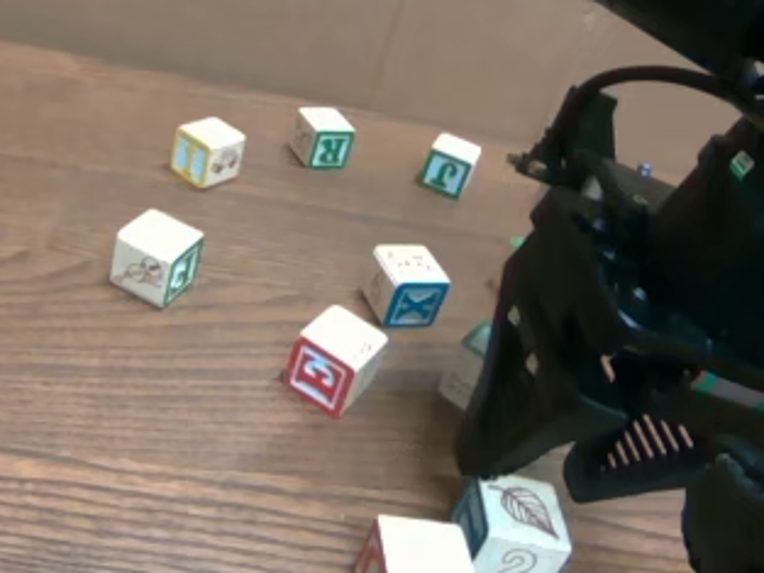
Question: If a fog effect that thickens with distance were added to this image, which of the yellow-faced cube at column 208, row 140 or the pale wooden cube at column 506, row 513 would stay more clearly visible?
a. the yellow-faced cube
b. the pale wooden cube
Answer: b

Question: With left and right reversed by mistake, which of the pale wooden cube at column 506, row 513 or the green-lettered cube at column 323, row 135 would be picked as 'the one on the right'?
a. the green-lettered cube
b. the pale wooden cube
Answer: a

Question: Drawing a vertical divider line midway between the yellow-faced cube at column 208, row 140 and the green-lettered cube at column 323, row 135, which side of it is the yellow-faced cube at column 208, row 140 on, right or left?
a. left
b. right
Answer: a

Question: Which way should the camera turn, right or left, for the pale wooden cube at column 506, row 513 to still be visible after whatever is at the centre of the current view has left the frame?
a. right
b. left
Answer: a

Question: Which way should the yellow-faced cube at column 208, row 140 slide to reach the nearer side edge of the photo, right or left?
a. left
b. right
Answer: a

